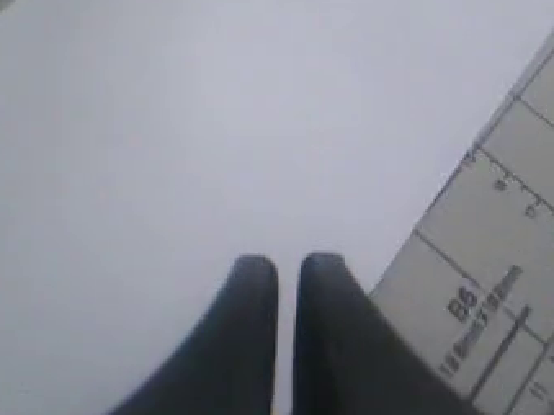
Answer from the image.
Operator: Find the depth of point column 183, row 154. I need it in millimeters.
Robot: 195 millimeters.
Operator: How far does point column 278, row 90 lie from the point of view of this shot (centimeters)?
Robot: 20.4 centimeters.
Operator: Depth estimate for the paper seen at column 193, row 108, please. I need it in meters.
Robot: 0.199 meters.
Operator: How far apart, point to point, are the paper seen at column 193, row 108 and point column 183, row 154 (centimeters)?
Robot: 1.3 centimeters.
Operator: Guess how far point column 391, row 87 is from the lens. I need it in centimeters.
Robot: 20.9 centimeters.
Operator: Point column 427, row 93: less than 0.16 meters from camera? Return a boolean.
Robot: False
